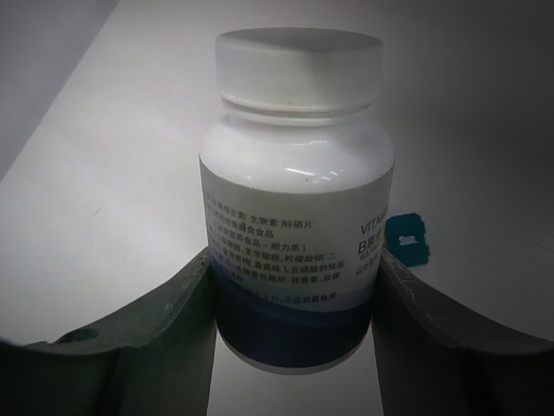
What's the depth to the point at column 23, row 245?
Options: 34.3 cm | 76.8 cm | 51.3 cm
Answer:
51.3 cm
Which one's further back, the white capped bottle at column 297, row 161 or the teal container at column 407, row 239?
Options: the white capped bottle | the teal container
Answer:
the teal container
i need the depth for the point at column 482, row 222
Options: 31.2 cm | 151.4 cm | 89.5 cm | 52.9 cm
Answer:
31.2 cm
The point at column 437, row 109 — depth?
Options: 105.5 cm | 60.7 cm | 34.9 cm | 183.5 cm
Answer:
34.9 cm
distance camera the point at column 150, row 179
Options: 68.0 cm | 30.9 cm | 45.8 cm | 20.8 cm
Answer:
45.8 cm
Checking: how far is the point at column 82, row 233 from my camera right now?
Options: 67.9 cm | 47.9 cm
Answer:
47.9 cm
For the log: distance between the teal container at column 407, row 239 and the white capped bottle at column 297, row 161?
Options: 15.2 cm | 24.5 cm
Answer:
24.5 cm
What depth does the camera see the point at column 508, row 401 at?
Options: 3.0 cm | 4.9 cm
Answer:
4.9 cm
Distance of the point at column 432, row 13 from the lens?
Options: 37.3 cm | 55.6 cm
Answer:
37.3 cm
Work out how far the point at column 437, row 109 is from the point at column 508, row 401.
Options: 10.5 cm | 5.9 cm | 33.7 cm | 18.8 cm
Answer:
33.7 cm
